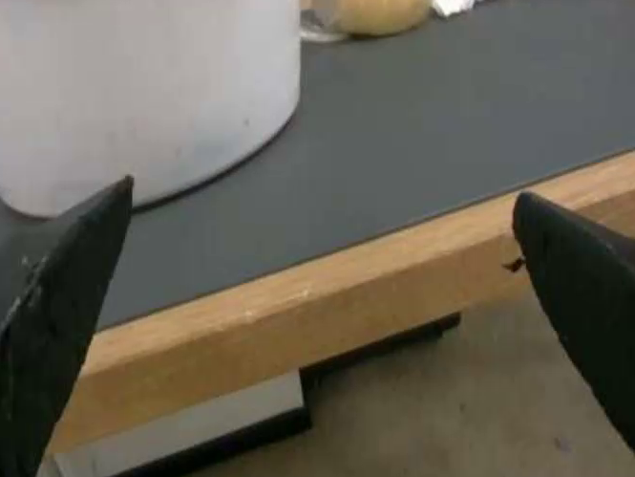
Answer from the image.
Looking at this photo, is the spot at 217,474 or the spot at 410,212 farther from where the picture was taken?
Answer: the spot at 217,474
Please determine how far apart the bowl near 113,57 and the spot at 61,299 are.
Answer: 4.4 inches
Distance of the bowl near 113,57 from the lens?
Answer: 6.9 inches
